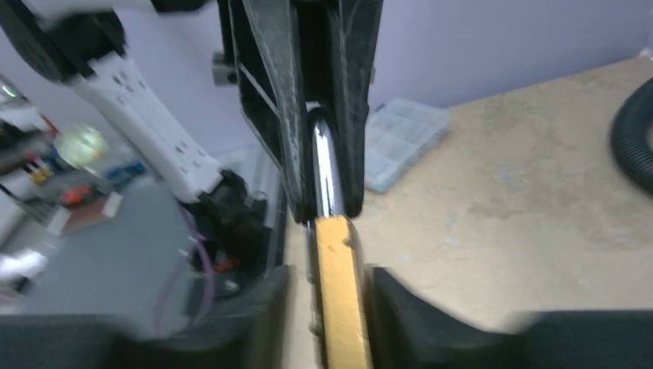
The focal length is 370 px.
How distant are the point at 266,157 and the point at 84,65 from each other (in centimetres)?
44.0

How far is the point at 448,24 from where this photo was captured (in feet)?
2.186

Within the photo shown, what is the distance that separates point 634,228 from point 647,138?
146 mm

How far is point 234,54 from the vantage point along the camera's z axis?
0.167m

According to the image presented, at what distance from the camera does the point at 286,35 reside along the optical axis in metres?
0.126

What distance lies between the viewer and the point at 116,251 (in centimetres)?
72.3

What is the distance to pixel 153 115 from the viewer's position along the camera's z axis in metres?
0.460

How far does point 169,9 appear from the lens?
267 millimetres

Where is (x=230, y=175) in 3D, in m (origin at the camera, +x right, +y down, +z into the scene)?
(-0.139, -0.013, 0.542)

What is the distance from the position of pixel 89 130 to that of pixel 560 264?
41.32 inches

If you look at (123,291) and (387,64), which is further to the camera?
(387,64)

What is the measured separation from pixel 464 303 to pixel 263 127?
0.383 meters

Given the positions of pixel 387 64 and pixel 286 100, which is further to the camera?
pixel 387 64

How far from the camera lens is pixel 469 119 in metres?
0.696

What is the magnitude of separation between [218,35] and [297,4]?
0.633 metres

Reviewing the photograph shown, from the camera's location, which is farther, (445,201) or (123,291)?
(123,291)

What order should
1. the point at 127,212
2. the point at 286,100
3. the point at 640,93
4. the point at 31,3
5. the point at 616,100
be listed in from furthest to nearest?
1. the point at 127,212
2. the point at 616,100
3. the point at 640,93
4. the point at 31,3
5. the point at 286,100

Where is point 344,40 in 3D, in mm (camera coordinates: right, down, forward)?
(6, -50, 127)

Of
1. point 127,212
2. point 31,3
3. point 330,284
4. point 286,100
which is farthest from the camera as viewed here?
point 127,212

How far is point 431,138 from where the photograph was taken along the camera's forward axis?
0.649 m

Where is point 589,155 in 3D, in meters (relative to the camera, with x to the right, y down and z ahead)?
(0.398, -0.044, 0.544)

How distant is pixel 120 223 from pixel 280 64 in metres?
0.798

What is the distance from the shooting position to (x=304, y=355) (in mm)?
460
